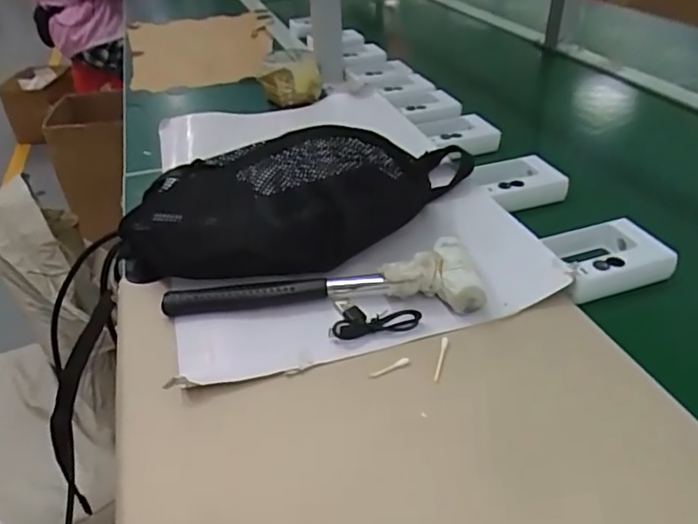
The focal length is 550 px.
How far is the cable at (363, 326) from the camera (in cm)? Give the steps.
Endpoints: (330, 328), (421, 313)
True size: about 7.0 cm
Size in pixels = sqrt((421 - 330)^2 + (328 - 313)^2) = 92 px
Distance from the camera = focal length * true size / size in pixels = 550 * 7.0 / 92 = 41.8 cm
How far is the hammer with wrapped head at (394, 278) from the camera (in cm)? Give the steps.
Endpoints: (166, 292), (485, 288)
True size: about 25.5 cm
Size in pixels = sqrt((485 - 166)^2 + (292 - 288)^2) = 319 px
Distance from the camera = focal length * true size / size in pixels = 550 * 25.5 / 319 = 44.0 cm
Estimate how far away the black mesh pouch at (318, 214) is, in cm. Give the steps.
Endpoints: (128, 212), (455, 185)
True size: about 29.6 cm
Size in pixels = sqrt((455 - 128)^2 + (212 - 185)^2) = 328 px
Distance from the camera = focal length * true size / size in pixels = 550 * 29.6 / 328 = 49.6 cm
